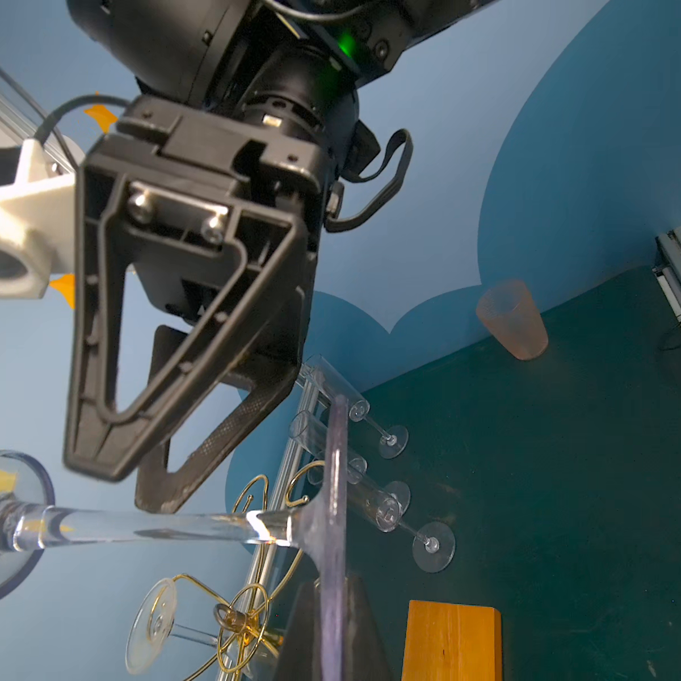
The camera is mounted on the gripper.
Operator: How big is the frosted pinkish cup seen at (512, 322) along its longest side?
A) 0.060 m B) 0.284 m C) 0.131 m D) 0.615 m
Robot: C) 0.131 m
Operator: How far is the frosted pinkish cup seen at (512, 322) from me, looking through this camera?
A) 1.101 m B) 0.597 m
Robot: B) 0.597 m
